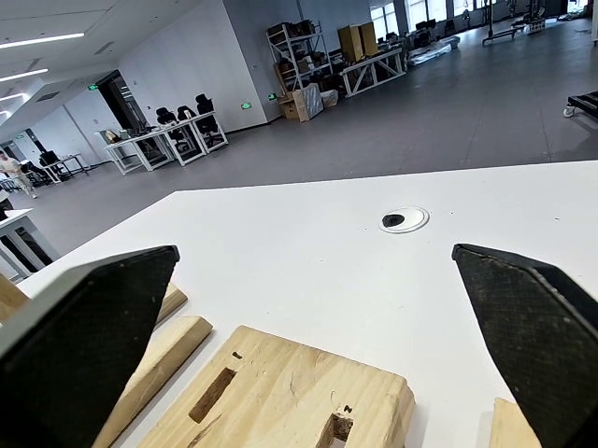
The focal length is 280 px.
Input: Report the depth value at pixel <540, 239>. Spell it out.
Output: twenty-four centimetres
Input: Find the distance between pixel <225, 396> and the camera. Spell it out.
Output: eighteen centimetres
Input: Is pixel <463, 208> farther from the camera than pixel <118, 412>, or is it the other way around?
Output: pixel <463, 208>
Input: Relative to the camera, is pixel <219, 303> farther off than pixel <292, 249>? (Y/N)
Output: N
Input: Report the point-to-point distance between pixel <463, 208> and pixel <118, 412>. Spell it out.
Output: thirty-seven centimetres
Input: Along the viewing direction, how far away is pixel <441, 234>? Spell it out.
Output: twenty-nine centimetres
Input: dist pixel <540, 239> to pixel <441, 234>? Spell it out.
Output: eight centimetres
